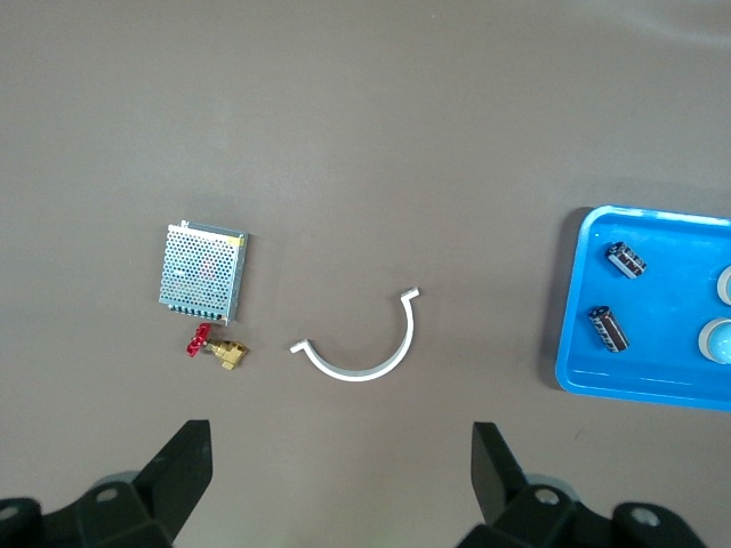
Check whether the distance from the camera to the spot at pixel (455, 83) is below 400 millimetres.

No

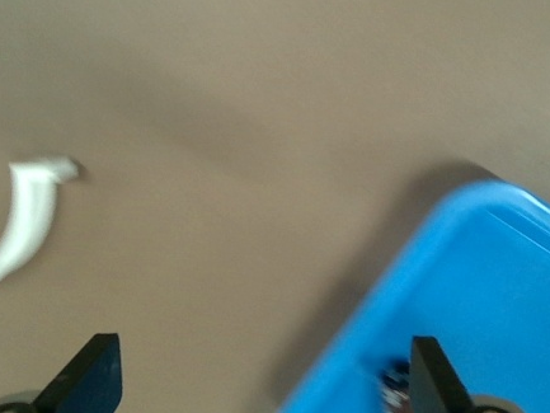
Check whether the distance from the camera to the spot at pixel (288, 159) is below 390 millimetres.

Yes

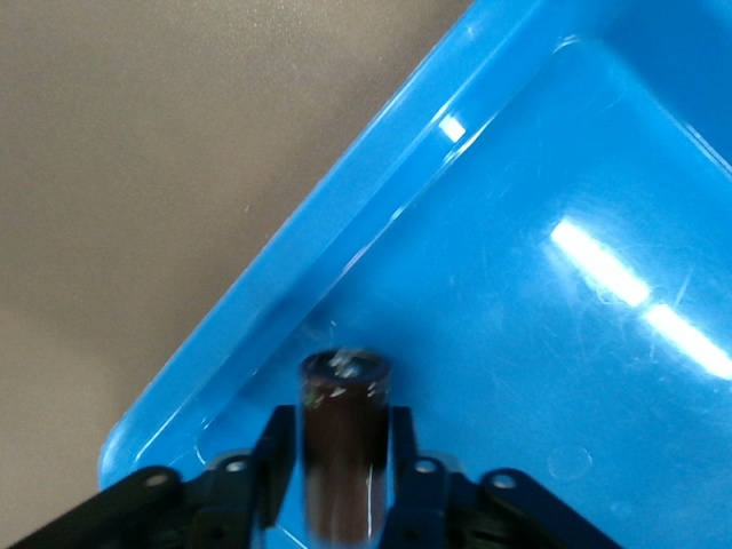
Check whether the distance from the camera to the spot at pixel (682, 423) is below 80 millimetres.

No

